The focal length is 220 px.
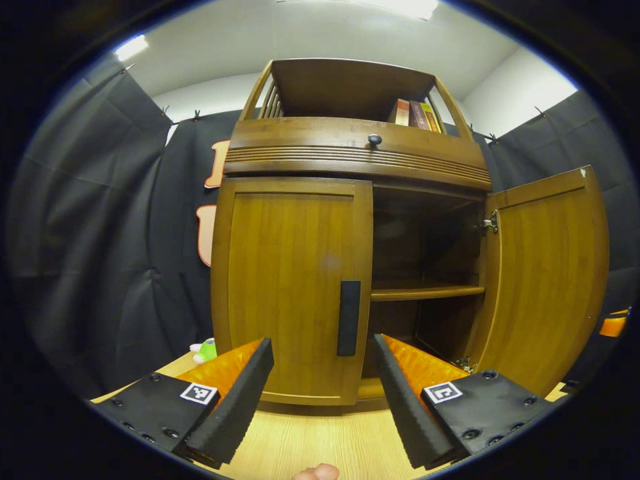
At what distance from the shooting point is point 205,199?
0.90 m

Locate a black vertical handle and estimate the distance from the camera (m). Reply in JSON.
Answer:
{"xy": [349, 318], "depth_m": 0.302}

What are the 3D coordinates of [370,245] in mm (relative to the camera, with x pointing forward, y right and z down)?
(346, 83, 9)

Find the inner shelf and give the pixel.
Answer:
[427,292]

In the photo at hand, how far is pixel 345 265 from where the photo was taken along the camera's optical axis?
348mm

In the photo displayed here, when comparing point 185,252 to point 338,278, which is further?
point 185,252

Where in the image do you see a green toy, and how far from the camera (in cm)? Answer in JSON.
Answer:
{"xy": [205, 349], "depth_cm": 50.2}

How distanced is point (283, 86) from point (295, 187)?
24.67 inches

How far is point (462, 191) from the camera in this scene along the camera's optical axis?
1.169 feet

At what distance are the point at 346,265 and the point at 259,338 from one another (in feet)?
0.71

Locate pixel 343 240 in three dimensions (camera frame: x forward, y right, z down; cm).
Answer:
(35.1, 3.9, 0.1)

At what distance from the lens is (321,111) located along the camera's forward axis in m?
0.77

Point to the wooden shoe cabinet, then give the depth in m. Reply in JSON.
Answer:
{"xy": [355, 153], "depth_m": 0.355}

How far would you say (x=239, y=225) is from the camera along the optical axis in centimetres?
35.6

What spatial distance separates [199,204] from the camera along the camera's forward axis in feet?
2.95

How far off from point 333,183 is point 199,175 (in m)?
0.88

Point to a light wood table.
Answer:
(322, 440)

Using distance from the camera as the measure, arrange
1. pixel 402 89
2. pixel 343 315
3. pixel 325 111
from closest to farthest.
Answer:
pixel 343 315
pixel 402 89
pixel 325 111

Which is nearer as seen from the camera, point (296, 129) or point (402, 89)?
point (296, 129)

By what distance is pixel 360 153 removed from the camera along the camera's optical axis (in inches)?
13.96

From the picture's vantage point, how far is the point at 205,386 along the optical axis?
6.6cm

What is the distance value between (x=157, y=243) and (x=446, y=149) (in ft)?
3.87
